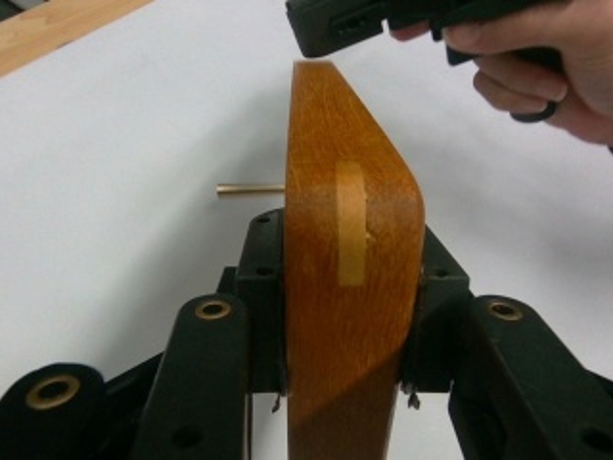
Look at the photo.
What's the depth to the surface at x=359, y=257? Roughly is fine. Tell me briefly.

Estimated at 7 centimetres.

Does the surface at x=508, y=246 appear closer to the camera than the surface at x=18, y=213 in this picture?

No

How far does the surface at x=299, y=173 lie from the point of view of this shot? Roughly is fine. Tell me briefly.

Somewhere near 7 centimetres.

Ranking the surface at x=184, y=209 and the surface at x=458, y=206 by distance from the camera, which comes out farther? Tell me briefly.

The farther one is the surface at x=458, y=206.

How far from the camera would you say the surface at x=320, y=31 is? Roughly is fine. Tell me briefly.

Maybe 19 centimetres.

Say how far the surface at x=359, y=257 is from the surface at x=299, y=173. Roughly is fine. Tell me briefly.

About 2 centimetres.

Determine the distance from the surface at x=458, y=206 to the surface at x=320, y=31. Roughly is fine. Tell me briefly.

That's roughly 18 centimetres.

